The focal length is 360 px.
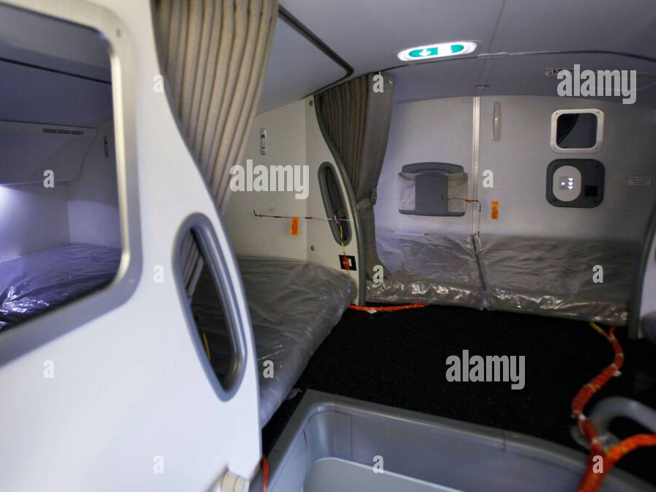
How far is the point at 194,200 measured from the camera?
3.83 ft

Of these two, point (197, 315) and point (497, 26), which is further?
point (197, 315)

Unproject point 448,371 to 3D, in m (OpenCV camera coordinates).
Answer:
(0.73, 0.78, 2.54)

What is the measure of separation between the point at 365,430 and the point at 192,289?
133cm

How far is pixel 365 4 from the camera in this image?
1736mm

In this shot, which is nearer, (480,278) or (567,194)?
(480,278)

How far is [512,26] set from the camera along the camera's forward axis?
7.39 ft

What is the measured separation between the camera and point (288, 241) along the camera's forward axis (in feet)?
12.7

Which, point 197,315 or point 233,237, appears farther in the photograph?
point 233,237

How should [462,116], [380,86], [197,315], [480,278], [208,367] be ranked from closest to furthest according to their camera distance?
1. [208,367]
2. [197,315]
3. [380,86]
4. [480,278]
5. [462,116]

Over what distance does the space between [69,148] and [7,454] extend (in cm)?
419

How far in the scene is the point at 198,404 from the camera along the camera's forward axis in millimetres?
1216

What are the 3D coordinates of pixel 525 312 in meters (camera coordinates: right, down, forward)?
(1.59, 0.52, 3.39)

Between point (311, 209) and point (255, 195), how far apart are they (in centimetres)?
70

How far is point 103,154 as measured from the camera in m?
3.91

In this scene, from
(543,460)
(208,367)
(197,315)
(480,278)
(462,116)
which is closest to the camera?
(208,367)

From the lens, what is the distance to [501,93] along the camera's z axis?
178 inches

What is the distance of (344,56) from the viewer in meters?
2.51

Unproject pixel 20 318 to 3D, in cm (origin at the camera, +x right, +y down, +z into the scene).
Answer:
(-224, 53, 230)

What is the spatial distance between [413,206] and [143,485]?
179 inches

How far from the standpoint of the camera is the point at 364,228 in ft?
11.9

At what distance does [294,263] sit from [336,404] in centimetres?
185

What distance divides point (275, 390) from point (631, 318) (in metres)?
2.69
